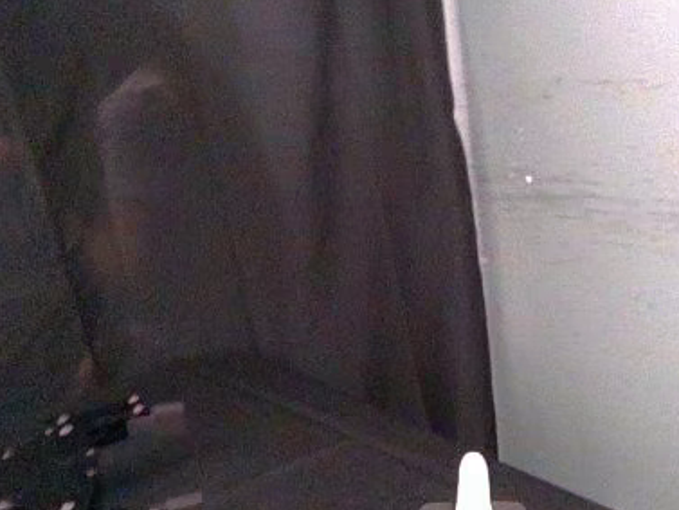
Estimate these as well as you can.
As far as I can tell, the spot at pixel (575, 256) is 0.831 m from the camera.
The z-distance from the camera to the spot at pixel (386, 143) is 0.913 m.
The picture puts the spot at pixel (170, 399) at a depth of 0.814 m.
The distance from the camera to the spot at pixel (90, 422) comes out to 0.452 m.
A string stretched from the spot at pixel (656, 267) to the spot at pixel (386, 143) would measure 0.368 m.
